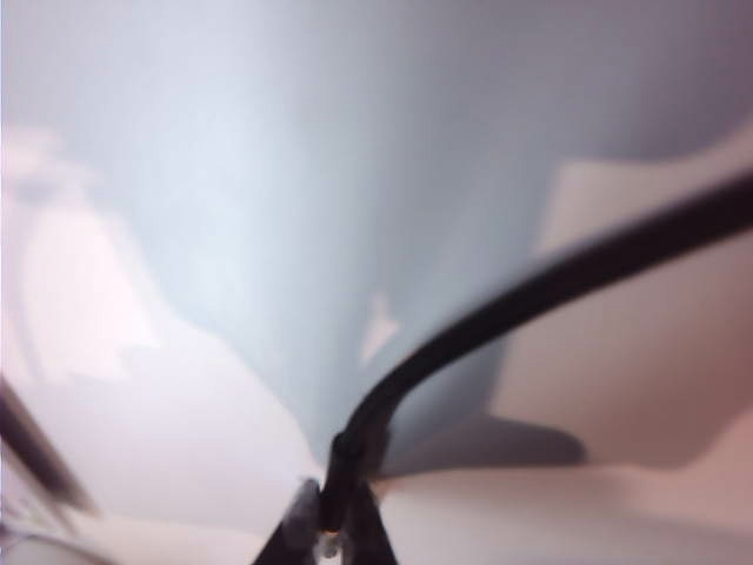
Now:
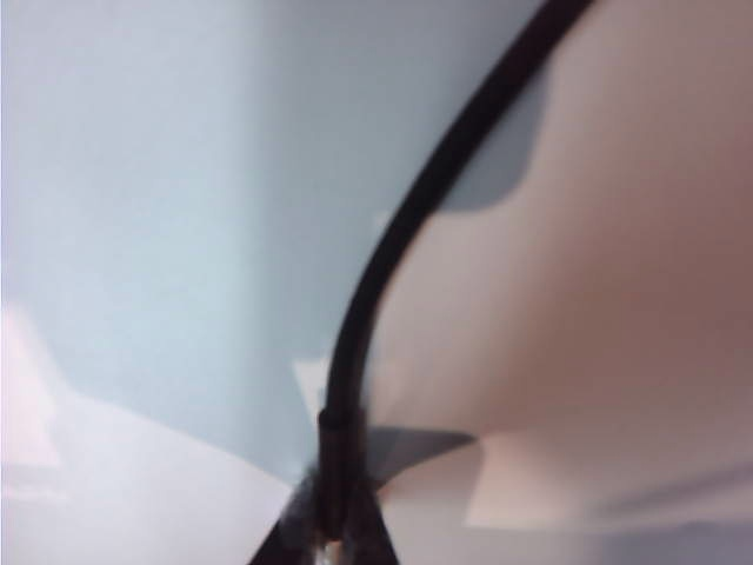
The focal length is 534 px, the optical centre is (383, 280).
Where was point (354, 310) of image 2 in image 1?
moved
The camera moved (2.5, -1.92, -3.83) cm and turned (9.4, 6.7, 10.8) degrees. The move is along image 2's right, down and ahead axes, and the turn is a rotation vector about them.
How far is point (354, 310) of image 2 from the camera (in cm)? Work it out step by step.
Match in image 1: it moved, so can't triangulate
Depth by eye ≈ 8.3 cm
